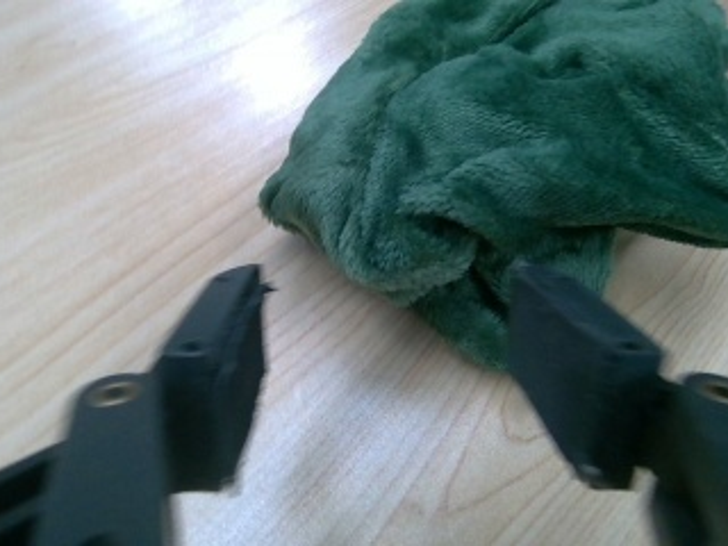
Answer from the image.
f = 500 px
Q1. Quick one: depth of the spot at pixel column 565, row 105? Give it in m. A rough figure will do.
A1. 0.11

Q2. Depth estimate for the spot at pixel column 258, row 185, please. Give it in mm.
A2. 197

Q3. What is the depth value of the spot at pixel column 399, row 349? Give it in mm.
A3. 159

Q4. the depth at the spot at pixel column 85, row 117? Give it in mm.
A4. 222

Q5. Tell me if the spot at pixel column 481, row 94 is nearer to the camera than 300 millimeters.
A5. yes

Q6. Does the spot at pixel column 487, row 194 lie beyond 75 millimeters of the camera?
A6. yes

